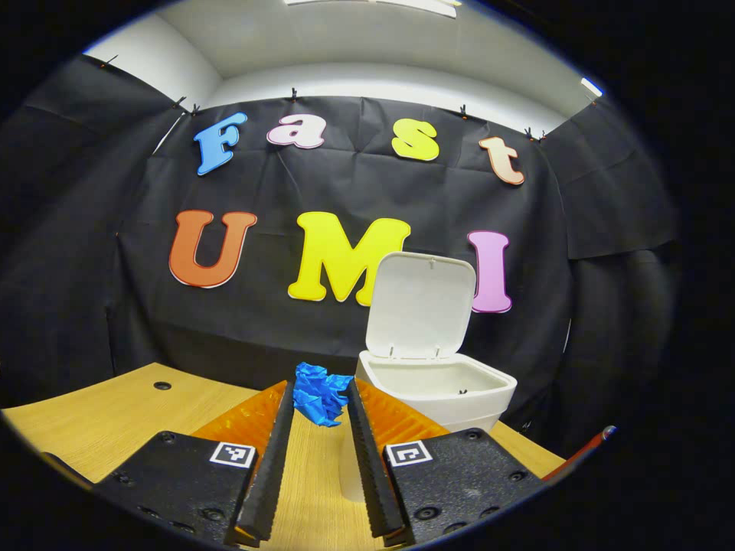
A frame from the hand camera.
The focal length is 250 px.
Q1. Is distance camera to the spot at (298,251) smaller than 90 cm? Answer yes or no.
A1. yes

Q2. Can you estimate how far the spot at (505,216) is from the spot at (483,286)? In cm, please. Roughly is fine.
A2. 33 cm

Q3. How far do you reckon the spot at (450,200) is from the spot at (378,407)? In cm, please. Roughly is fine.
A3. 86 cm

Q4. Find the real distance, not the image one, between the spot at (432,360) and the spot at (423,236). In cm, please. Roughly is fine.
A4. 51 cm

